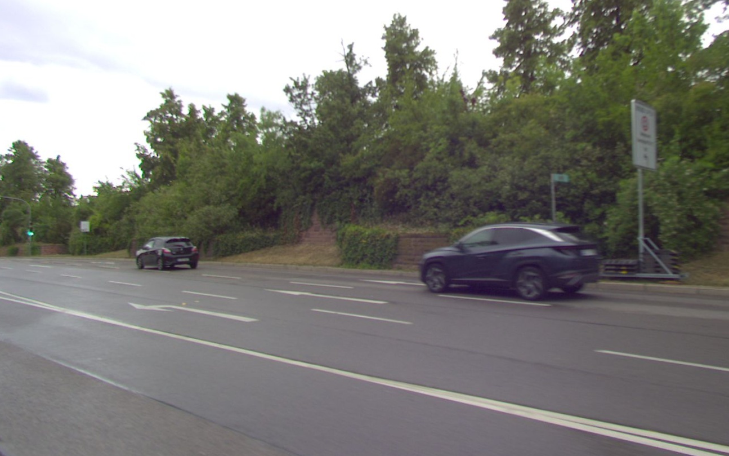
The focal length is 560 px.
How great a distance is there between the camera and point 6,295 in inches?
599

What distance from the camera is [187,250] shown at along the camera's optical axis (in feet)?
81.5

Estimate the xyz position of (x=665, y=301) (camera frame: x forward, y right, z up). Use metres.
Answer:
(9.90, 5.54, -1.31)

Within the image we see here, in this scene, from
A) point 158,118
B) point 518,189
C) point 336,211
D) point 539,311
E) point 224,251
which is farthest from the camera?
point 158,118

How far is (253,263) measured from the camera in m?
25.9

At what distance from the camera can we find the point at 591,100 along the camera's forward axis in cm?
1664

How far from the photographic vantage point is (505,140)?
18.8 m

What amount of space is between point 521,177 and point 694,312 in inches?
341

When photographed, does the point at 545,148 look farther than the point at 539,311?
Yes

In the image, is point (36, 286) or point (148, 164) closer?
point (36, 286)

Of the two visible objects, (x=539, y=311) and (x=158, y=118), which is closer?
(x=539, y=311)

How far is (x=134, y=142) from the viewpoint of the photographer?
46975mm

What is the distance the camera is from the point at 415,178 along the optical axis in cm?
2080

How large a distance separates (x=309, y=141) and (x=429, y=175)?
9526 millimetres

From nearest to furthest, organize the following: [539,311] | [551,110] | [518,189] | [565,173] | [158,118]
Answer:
[539,311], [565,173], [518,189], [551,110], [158,118]

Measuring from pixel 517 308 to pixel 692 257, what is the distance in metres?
6.69

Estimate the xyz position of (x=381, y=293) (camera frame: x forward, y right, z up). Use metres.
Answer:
(12.87, 0.40, -1.47)

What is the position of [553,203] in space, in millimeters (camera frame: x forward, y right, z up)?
(15235, 5258, 650)

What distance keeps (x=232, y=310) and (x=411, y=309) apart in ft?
11.0

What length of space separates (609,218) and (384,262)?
785 centimetres

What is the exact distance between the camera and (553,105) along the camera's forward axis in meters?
17.9

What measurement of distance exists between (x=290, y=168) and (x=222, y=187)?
19.4ft

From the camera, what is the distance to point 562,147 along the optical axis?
16682mm
